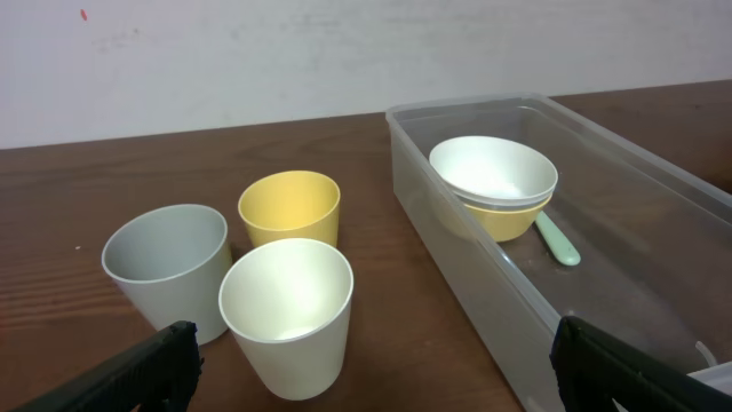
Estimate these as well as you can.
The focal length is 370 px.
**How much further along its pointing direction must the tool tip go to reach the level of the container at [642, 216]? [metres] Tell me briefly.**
0.206 m or so.

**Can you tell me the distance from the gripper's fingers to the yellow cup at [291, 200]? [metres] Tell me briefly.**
0.234 m from the fingertips.

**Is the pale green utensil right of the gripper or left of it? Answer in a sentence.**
For the pale green utensil, it's right.

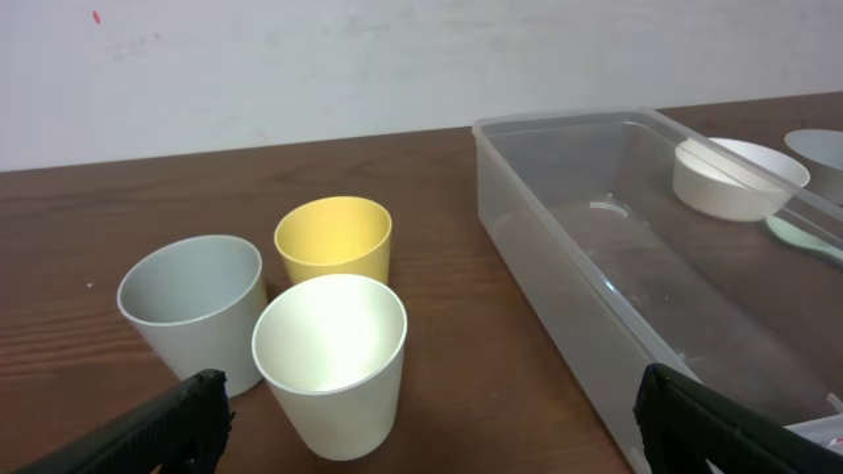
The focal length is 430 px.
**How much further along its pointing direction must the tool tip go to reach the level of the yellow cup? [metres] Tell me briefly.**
0.215 m or so.

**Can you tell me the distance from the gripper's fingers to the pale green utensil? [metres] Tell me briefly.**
0.301 m from the fingertips.

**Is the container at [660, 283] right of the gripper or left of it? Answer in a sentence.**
For the container at [660, 283], it's right.

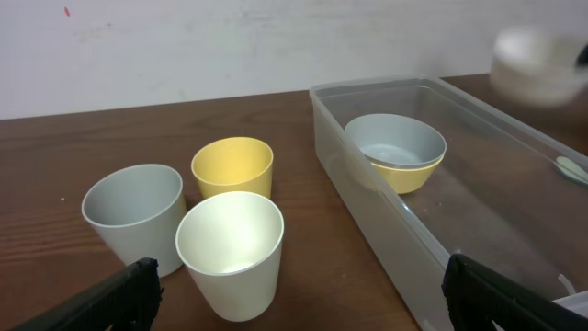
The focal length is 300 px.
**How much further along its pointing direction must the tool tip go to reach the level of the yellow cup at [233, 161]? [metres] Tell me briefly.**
0.215 m or so.

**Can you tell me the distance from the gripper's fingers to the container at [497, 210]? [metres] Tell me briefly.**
0.337 m from the fingertips.

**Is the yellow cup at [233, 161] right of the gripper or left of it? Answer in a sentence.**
For the yellow cup at [233, 161], it's left.

